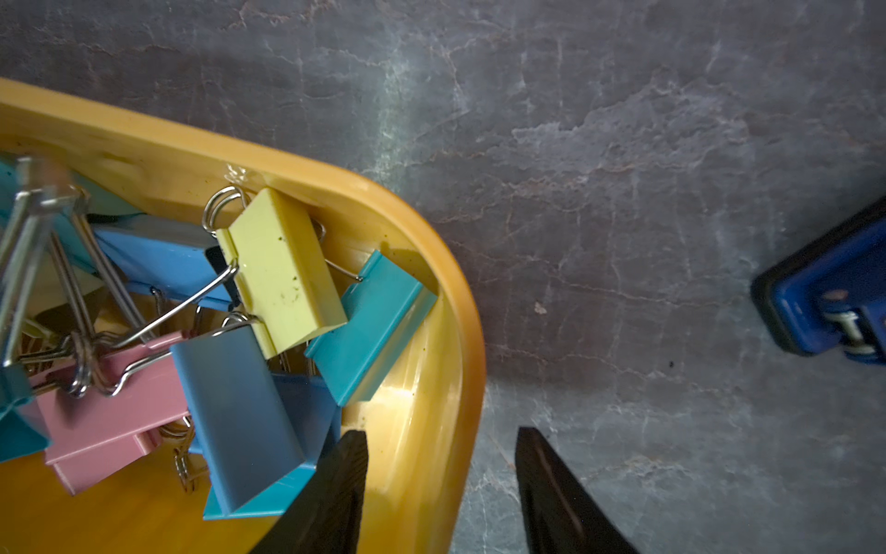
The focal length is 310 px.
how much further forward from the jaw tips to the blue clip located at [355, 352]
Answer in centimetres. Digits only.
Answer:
2.9
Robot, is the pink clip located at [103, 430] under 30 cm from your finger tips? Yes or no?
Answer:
yes
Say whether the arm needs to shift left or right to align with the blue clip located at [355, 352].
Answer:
left
